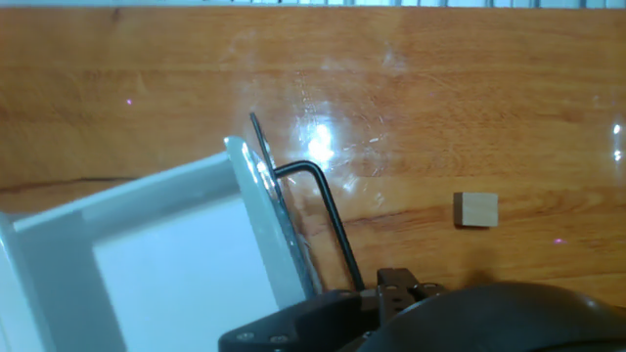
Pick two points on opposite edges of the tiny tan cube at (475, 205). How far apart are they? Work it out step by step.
Real size ≈ 2.9 cm
Edge pixels: (475, 193), (475, 226)
Size in pixels = 226 − 193 = 33 px
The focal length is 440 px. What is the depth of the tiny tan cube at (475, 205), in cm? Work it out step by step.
Distance from the camera = focal length × real size / size in pixels = 440 × 2.9 / 33 = 38.7 cm
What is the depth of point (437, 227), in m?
0.416
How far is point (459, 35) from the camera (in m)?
0.428
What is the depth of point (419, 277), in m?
0.412
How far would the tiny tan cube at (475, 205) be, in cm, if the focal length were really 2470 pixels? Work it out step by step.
Distance from the camera = focal length × real size / size in pixels = 2470 × 2.9 / 33 = 217.1 cm
